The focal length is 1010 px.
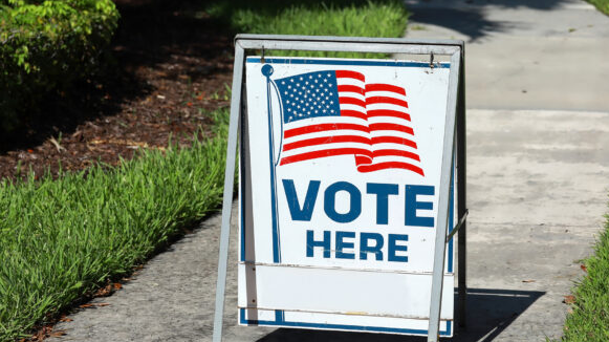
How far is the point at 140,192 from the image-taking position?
5872mm

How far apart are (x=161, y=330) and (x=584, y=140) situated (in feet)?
13.7

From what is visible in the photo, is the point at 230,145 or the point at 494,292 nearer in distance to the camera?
the point at 230,145

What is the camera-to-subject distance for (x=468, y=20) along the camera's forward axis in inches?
474

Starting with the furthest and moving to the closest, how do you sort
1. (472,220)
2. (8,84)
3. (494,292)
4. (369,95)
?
(8,84) > (472,220) > (494,292) > (369,95)

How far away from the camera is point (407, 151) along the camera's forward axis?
13.1 ft

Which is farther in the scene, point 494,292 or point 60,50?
point 60,50

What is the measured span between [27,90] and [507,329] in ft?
14.4

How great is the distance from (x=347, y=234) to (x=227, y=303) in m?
0.98

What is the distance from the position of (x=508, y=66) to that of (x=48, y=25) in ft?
14.8

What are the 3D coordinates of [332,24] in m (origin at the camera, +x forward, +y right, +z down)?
(10.77, 0.30, -1.57)

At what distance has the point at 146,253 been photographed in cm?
532

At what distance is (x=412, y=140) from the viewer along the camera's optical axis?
3.99m

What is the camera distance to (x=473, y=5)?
43.1 ft

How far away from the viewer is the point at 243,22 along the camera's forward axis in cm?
1134

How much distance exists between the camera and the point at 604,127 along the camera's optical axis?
25.5 ft

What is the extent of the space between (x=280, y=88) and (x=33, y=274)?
57.9 inches

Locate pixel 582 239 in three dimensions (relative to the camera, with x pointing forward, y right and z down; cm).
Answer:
(562, 155, 38)

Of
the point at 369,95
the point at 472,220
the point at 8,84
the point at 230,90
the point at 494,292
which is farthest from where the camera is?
the point at 230,90

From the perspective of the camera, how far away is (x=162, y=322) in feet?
15.0

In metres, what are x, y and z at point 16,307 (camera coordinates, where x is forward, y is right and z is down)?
(4.35, -1.25, 0.59)

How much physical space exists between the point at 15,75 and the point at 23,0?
4.87ft

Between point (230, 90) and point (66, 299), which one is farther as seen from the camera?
point (230, 90)
